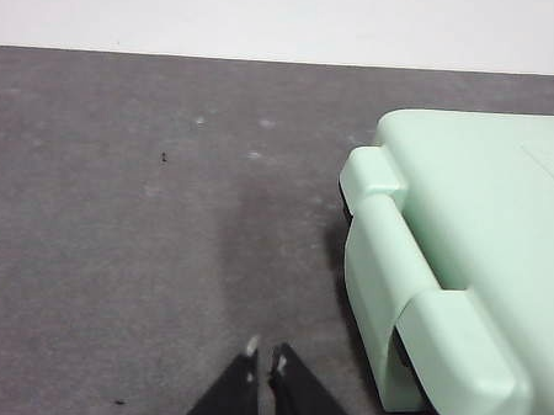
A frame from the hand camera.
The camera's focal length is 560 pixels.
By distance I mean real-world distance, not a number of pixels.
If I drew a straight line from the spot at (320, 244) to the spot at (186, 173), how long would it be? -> 13.2 centimeters.
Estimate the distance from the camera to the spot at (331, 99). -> 60.9 centimeters.
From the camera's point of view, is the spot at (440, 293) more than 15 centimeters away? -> Yes.
